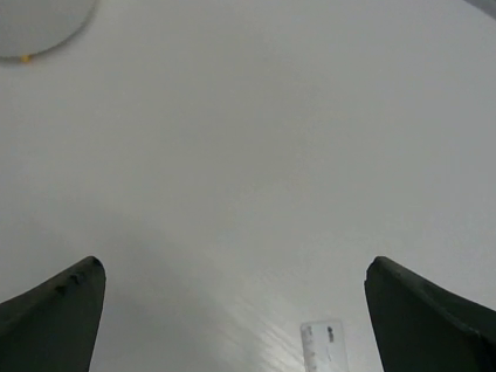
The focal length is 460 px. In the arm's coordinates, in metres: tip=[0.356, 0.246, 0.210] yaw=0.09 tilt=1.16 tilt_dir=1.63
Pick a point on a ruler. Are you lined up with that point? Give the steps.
Ruler: pixel (324, 348)
Going straight down, the gripper lands at: (219, 314)
Offset right in the image ≈ 0.082 m
Offset up in the image ≈ -0.026 m
Image right, in the arm's axes = (cos(yaw), sin(yaw)) = (cos(0.09), sin(0.09)) = (0.996, 0.090)
Image up, in the arm's axes = (-sin(yaw), cos(yaw)) = (-0.090, 0.996)
Move = offset right × image right + offset up × image up = 0.082 × (0.996, 0.090) + (-0.026) × (-0.090, 0.996) = (0.084, -0.019) m
New position = tip + move = (0.356, 0.246) + (0.084, -0.019) = (0.440, 0.227) m
Distance to move = √(0.084² + (-0.019)²) = 0.086 m
Lined up (within 0.02 m)? 0.086 ≥ 0.02, so no
